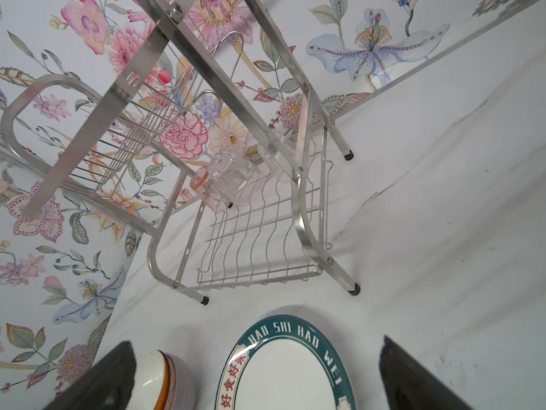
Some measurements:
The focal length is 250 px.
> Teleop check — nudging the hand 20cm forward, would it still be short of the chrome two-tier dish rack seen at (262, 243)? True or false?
true
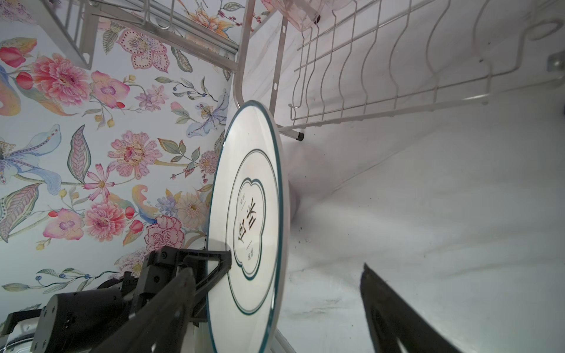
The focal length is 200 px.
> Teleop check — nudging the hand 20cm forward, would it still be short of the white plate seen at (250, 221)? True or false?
false
